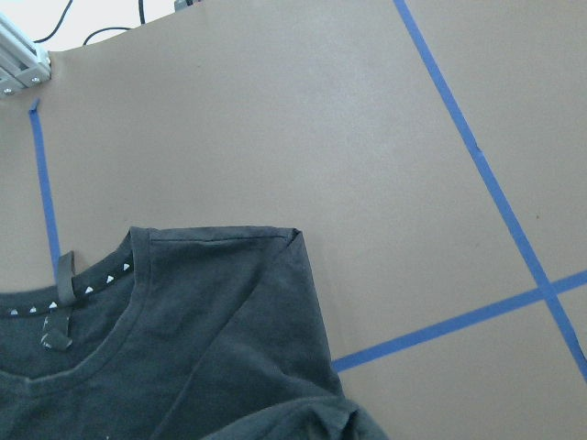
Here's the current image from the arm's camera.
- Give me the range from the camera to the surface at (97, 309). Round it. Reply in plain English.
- Approximately 38 centimeters.
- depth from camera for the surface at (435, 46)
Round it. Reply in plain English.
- That's 41 centimeters.
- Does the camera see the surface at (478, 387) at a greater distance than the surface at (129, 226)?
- No
